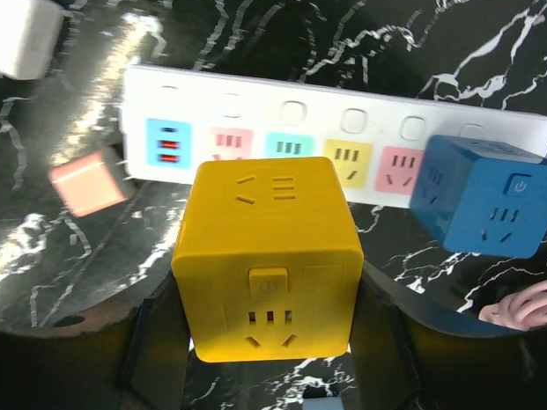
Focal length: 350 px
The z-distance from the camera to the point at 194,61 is 24.9 cm.
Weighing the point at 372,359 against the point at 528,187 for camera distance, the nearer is the point at 372,359.
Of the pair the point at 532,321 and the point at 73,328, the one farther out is the point at 532,321.
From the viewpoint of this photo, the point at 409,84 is 25.6 cm away.
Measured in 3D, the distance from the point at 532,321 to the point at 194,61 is 34.8 cm.
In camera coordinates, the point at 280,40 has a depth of 24.5 cm.
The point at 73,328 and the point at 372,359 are 7.8 cm apart.
